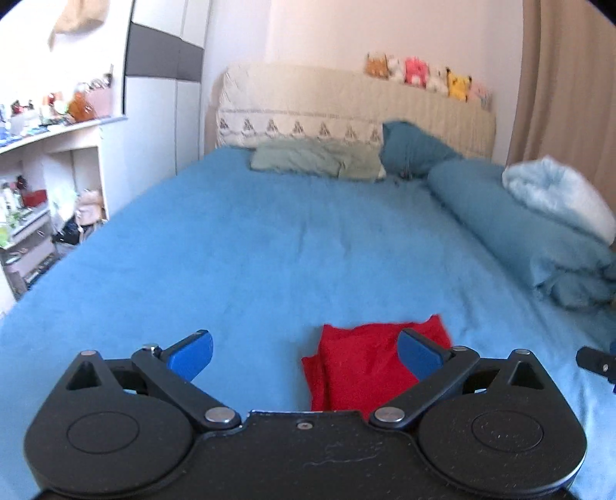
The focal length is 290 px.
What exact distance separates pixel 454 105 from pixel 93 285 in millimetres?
2000

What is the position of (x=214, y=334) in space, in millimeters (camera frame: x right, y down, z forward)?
(-141, 95, 408)

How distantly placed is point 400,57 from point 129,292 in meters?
1.912

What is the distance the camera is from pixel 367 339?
40.4cm

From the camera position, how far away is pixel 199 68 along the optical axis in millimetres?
1348

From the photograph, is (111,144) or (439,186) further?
(439,186)

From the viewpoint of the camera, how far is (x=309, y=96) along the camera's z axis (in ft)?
4.729

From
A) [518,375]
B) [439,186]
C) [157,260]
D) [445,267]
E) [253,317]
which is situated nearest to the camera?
[518,375]

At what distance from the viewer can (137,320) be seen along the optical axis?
40.0cm

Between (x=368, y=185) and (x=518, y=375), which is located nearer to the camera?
(x=518, y=375)

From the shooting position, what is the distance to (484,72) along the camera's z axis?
134.1cm

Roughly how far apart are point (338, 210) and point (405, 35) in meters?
1.481

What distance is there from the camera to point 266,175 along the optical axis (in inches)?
46.51

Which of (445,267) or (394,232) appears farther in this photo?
(394,232)

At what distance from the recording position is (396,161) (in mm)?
1444

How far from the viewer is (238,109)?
1.471 metres

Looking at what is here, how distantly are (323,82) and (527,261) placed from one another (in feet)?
4.746

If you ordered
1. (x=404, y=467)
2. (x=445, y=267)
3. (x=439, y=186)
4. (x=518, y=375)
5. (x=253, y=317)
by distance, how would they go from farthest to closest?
(x=439, y=186) > (x=445, y=267) > (x=253, y=317) > (x=518, y=375) > (x=404, y=467)

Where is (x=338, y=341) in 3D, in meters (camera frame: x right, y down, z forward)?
(0.044, 0.098, 0.391)

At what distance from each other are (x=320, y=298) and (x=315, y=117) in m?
1.358

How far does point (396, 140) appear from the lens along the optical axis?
4.724 ft

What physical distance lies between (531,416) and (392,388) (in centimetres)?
30.8

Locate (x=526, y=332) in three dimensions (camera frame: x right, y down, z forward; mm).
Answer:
(466, 130, 465)
